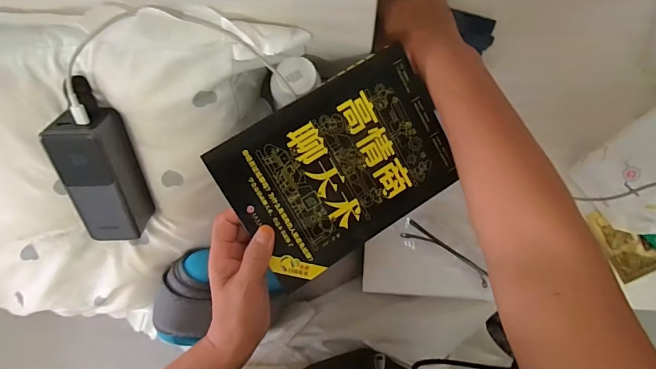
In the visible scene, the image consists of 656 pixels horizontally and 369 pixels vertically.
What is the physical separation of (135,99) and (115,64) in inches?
1.33

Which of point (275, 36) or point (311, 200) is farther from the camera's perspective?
point (311, 200)

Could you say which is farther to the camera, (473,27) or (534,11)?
(534,11)

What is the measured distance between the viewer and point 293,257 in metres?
0.360

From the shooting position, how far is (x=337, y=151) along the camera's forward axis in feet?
1.195

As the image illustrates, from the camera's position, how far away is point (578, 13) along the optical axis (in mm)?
489

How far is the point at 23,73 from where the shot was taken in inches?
13.94

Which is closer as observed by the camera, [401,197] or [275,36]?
[275,36]

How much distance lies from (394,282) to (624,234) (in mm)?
283

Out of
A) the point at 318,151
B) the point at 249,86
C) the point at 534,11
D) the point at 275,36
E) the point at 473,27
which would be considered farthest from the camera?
the point at 534,11

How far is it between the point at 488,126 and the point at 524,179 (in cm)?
5.6

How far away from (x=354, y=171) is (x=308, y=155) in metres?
0.046

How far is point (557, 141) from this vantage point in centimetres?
50.7

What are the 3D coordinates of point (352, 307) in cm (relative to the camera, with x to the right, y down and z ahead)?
(3.2, 15.8, 51.3)

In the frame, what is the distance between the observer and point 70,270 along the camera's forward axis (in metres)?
0.443

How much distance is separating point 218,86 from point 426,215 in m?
0.297

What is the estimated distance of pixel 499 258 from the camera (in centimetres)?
29.5

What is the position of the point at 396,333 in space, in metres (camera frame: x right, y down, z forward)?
(0.088, 0.191, 0.510)

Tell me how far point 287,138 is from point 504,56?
35.4cm

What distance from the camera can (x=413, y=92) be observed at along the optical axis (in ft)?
1.242

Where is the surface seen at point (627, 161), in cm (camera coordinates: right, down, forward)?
(31.1, -2.3, 41.3)

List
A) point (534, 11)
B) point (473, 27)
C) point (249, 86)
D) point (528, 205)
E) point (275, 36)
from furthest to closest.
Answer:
1. point (534, 11)
2. point (473, 27)
3. point (249, 86)
4. point (275, 36)
5. point (528, 205)

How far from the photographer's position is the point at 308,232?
363mm
